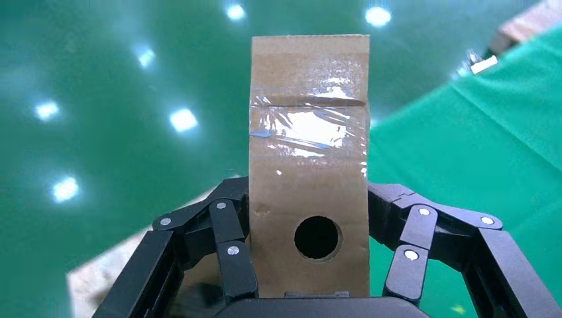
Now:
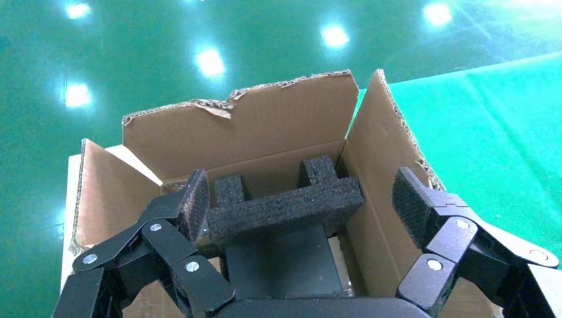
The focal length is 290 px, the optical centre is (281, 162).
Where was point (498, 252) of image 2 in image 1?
on the gripper
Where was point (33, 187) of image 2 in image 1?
out of view
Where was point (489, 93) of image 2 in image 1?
[380, 148]
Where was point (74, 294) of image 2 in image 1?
on the gripper
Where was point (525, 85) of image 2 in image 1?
[406, 134]
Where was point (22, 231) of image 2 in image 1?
out of view
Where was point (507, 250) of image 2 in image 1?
on the gripper
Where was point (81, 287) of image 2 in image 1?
on the gripper
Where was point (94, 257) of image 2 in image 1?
on the gripper
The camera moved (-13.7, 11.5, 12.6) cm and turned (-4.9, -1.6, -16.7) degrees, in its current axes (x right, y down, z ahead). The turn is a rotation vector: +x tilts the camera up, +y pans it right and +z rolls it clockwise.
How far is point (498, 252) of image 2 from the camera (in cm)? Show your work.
In image 1: it moves with the camera, so can't triangulate
Estimated depth ~ 9.7 cm
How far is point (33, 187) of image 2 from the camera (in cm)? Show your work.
In image 1: out of view, so can't triangulate
Estimated depth ~ 48.0 cm
